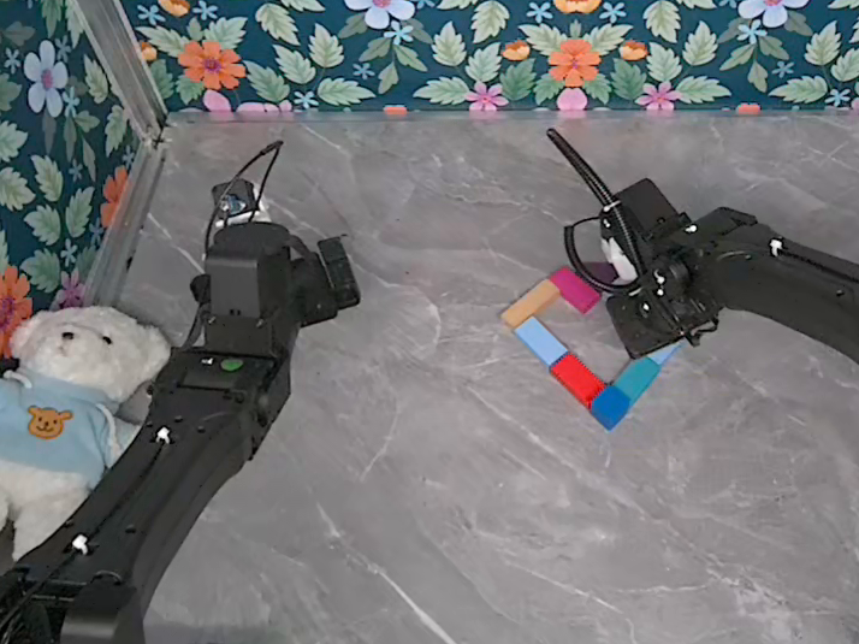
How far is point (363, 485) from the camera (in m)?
0.906
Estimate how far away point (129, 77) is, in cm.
118.7
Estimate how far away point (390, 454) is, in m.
0.923
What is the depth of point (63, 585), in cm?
43.8
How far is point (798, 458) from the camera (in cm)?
92.1
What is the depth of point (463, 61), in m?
1.194
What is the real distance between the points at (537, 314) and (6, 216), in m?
0.594
